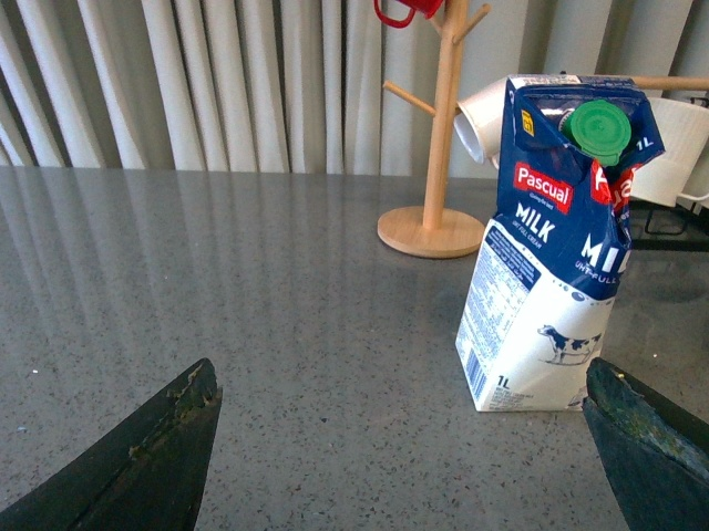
Work out how far the point at (636,63) is from the camera's viewpoint. No need to be exact.
Around 62 cm.
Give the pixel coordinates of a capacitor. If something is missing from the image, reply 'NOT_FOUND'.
NOT_FOUND
Estimate, in the real 3D scene, the distance from the point at (397,63) to the point at (522,330). No need to be exact.
roughly 50 cm
Locate the milk with one point. If something is missing from the image, reply 'NOT_FOUND'.
(554,256)
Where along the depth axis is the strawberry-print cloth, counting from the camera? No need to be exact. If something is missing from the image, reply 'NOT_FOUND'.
NOT_FOUND
